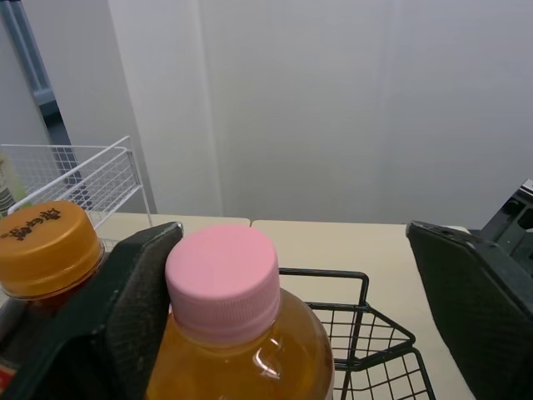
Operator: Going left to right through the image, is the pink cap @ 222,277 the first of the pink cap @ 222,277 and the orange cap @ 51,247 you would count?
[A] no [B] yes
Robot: [A]
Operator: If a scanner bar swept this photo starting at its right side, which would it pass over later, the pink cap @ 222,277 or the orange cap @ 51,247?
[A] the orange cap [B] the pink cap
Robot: [A]
